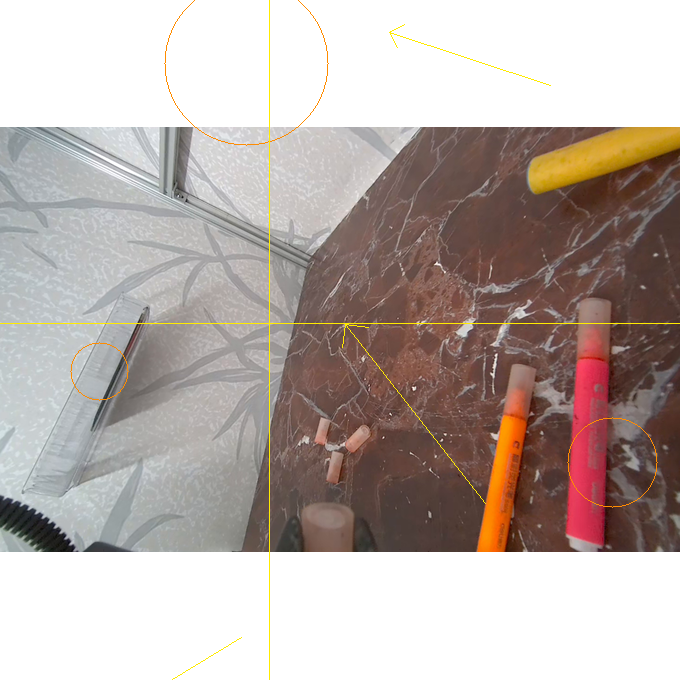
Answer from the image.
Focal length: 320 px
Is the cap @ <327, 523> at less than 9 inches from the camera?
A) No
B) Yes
B) Yes
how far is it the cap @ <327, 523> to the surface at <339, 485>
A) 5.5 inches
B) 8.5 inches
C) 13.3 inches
C) 13.3 inches
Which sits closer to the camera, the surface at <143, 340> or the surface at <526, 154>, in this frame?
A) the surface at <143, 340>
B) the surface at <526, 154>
B) the surface at <526, 154>
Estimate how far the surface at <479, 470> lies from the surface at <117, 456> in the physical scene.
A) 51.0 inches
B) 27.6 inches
B) 27.6 inches
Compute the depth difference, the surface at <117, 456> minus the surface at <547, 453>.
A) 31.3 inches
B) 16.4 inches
B) 16.4 inches
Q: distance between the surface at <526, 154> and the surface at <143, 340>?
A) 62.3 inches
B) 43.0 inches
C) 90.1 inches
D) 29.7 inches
D) 29.7 inches
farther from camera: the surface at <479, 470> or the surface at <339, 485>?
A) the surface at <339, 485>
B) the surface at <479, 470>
A) the surface at <339, 485>
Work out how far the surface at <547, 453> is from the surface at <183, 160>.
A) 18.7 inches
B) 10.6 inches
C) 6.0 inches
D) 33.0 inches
D) 33.0 inches
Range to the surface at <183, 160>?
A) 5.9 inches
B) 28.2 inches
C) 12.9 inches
B) 28.2 inches
